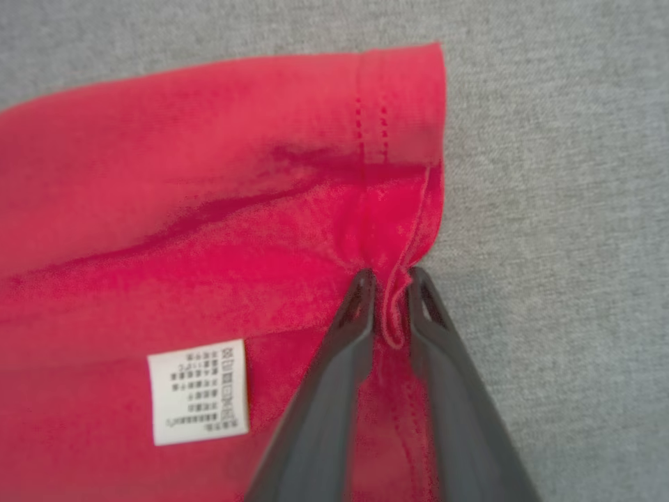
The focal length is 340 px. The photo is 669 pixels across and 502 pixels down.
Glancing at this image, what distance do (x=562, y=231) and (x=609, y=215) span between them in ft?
0.048

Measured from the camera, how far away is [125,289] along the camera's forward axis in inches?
3.89

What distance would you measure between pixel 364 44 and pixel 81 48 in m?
0.084

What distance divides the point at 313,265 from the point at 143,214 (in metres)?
0.044

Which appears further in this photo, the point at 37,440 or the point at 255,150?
the point at 37,440

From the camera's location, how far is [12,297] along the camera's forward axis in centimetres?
10.2

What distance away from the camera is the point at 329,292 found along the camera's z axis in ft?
0.298

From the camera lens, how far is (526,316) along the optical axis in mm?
93

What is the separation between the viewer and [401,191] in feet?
0.284

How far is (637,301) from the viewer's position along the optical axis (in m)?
0.089

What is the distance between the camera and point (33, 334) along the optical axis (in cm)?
10.2

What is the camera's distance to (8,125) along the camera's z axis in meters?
0.095

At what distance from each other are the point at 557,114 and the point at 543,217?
30 millimetres

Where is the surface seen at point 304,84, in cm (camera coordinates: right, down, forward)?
(-0.7, -3.9, 8.1)

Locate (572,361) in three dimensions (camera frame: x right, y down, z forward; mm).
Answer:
(69, 32, 92)

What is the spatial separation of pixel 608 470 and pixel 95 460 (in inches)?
5.95

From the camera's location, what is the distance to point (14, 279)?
101 millimetres

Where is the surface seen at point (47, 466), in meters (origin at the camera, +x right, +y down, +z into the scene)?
(-0.082, 0.062, 0.104)

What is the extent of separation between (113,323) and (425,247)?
8.6 cm
